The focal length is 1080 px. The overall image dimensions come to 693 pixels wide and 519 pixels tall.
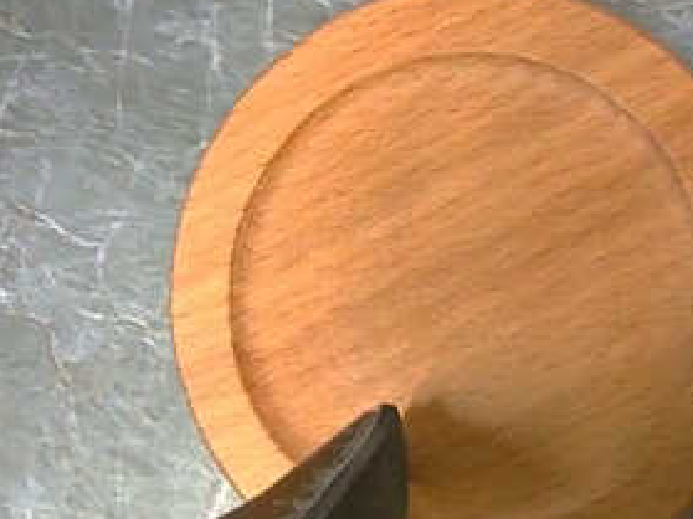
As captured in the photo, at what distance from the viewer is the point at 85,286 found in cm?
18.2

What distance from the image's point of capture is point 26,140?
188 millimetres

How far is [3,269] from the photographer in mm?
187

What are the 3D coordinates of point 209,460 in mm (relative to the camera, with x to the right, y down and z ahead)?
(-20, 31, 172)

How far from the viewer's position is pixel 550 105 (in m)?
0.155

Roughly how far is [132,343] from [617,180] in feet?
0.262

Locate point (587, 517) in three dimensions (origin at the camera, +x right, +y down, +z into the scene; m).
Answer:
(0.034, 0.036, 0.147)

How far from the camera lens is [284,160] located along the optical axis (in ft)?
0.548

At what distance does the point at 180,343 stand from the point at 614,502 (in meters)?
0.069

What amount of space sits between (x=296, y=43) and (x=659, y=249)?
0.217 feet

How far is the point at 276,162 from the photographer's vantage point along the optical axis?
167mm

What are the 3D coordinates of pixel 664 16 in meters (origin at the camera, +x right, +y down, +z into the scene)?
(0.048, -0.037, 0.157)

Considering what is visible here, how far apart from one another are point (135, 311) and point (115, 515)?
0.032 metres

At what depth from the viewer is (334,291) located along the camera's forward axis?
162mm

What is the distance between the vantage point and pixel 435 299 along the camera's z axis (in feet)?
0.516

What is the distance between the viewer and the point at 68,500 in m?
0.179

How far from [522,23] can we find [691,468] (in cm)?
6.9
